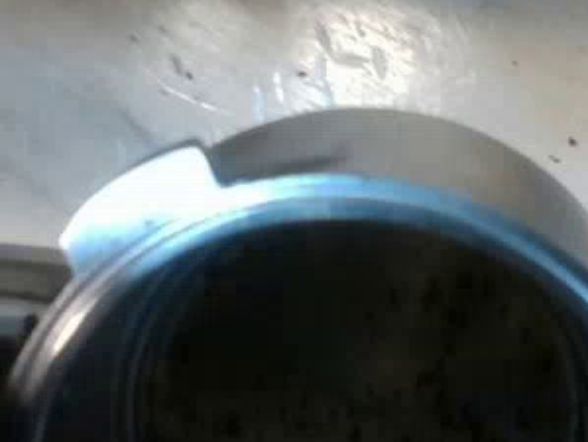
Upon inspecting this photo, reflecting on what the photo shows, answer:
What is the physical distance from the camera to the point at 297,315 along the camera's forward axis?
0.414 feet

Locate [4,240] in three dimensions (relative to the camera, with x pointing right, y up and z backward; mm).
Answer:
(-70, -5, -295)

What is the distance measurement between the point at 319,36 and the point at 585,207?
6.5 cm

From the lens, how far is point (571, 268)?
0.09m

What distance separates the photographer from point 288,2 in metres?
0.25

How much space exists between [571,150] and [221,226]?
0.518 ft

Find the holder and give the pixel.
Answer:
(335, 160)

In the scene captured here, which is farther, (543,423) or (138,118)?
(138,118)

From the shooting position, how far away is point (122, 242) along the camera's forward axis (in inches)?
3.81

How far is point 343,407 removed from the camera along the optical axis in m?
0.13

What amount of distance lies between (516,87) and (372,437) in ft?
0.42

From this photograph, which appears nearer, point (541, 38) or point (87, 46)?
point (541, 38)

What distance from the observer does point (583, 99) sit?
0.770 feet

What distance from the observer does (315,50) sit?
25.2cm

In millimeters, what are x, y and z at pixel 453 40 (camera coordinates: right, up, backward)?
(32, 37, -241)

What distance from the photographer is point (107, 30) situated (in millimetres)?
267

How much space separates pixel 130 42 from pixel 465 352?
0.528 ft

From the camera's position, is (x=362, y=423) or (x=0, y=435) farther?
(x=362, y=423)
